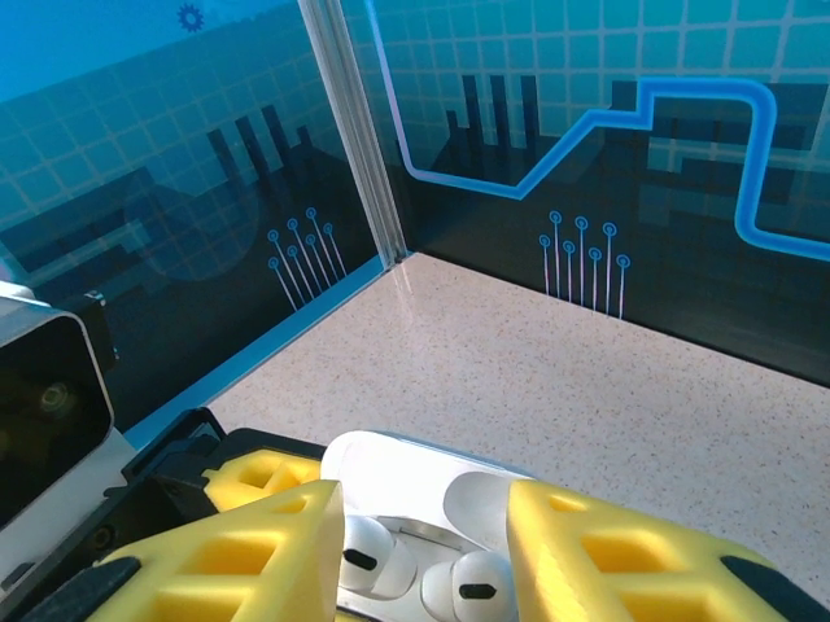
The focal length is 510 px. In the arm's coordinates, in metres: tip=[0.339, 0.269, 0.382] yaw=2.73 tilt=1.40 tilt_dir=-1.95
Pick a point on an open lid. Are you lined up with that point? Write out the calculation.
Open lid: pixel (402, 460)
Going straight down, the gripper lands at: (446, 564)
Gap right in the image ≈ -0.009 m
Gap up in the image ≈ 0.022 m
Image right, in the arm's axes = (cos(yaw), sin(yaw)) = (cos(2.73), sin(2.73)) = (-0.916, 0.400)
Image up, in the arm's axes = (-sin(yaw), cos(yaw)) = (-0.400, -0.916)
Move = gap right * image right + gap up * image up = -0.009 * (-0.916, 0.400) + 0.022 * (-0.400, -0.916) = (-0.001, -0.024) m
Goal = tip + move = (0.339, 0.269) + (-0.001, -0.024) = (0.338, 0.245) m
Length of the move = sqrt((-0.001)^2 + (-0.024)^2) = 0.024 m
Lined up (within 0.02 m)? 0.024 >= 0.02, so no
